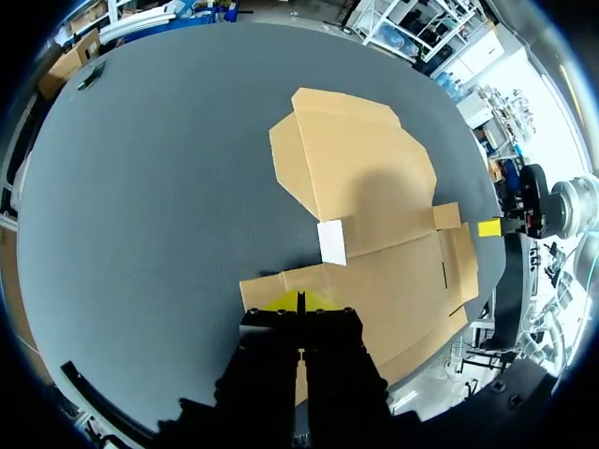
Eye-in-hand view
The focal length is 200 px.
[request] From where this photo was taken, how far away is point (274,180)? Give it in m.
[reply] 0.183 meters
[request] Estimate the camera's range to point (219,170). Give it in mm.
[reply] 169 millimeters
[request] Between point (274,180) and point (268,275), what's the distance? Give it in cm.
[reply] 8.7 centimeters
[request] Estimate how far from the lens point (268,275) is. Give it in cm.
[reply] 16.2 centimeters
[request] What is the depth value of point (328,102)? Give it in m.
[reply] 0.229 meters
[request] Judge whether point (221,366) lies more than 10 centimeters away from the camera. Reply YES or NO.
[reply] YES
